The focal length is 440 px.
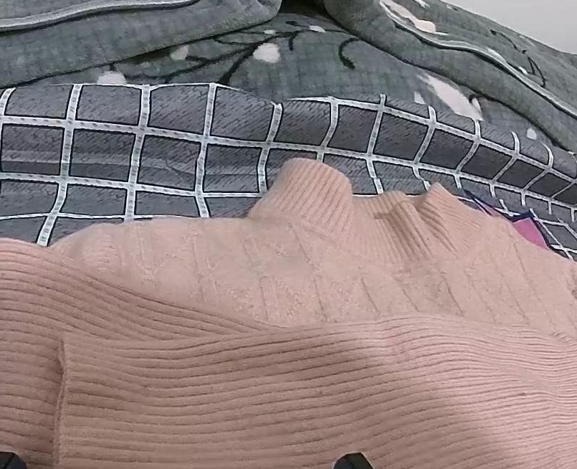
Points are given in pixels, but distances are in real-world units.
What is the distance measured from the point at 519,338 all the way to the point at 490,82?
278 mm

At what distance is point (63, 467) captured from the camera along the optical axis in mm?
83

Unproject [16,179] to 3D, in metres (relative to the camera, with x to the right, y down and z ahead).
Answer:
(-0.158, -0.041, 0.229)

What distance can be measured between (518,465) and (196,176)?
0.23m

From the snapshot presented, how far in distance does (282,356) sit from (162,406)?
0.04 metres

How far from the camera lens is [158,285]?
16.4cm

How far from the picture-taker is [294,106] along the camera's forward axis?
28.1 centimetres

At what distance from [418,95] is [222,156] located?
169mm

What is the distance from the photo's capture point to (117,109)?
242mm

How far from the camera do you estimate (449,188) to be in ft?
1.09

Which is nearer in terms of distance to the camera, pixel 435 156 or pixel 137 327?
pixel 137 327

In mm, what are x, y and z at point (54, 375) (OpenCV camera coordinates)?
(-63, 37, 103)

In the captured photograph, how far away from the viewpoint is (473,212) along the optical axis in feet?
0.93

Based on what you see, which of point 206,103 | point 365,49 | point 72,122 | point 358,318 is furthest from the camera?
point 365,49

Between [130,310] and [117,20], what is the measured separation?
0.24 meters

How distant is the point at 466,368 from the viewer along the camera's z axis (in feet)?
0.47

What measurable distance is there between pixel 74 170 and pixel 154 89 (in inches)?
2.79

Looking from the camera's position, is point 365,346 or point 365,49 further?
point 365,49

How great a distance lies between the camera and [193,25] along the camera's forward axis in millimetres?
292

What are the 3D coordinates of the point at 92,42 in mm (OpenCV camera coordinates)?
(-122, -140, 265)

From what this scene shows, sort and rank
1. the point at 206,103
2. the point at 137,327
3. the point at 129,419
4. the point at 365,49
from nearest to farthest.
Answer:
1. the point at 129,419
2. the point at 137,327
3. the point at 206,103
4. the point at 365,49

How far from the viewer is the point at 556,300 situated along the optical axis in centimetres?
24.1

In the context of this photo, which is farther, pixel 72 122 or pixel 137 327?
pixel 72 122
